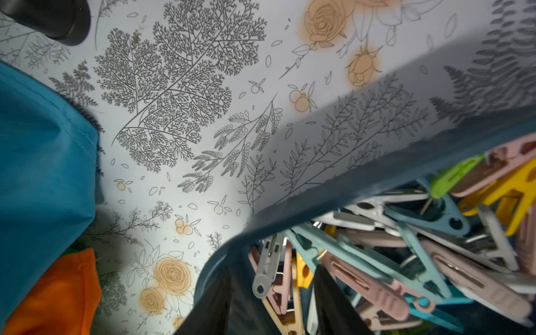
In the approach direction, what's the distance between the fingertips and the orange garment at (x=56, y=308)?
Estimated 10mm.
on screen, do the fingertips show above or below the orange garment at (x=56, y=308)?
The fingertips appear above the orange garment at (x=56, y=308) in the photo.
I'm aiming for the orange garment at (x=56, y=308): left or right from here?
Left for the orange garment at (x=56, y=308).
